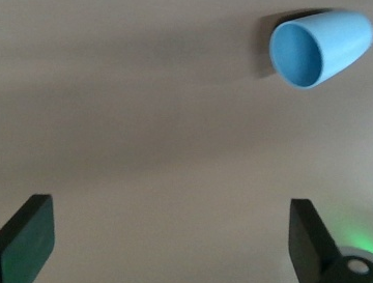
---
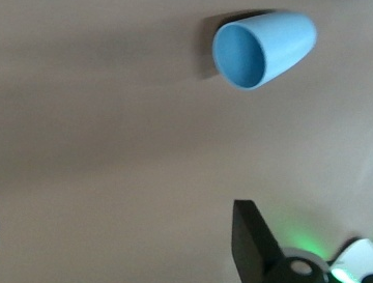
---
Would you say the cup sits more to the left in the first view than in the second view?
No.

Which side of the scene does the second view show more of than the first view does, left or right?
Right.

